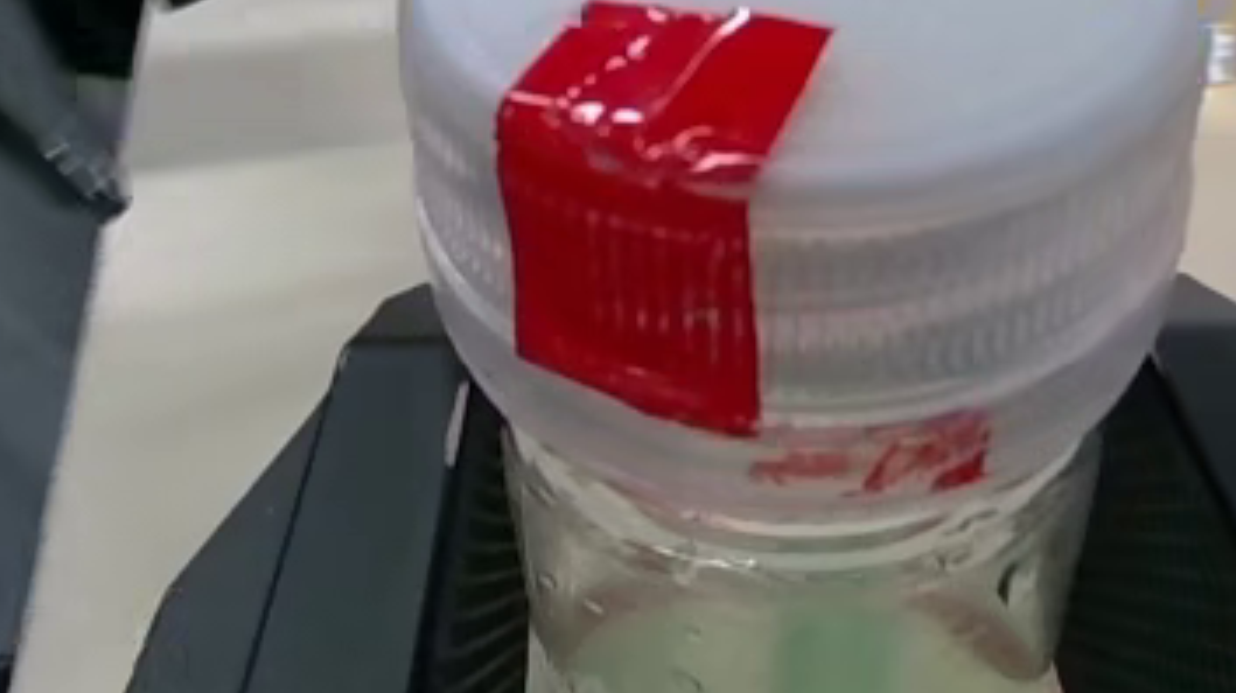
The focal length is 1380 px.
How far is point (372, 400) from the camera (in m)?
0.071
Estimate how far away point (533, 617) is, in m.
0.080
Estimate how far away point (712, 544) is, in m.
0.067
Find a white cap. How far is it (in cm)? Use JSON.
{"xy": [968, 215], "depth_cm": 5.4}
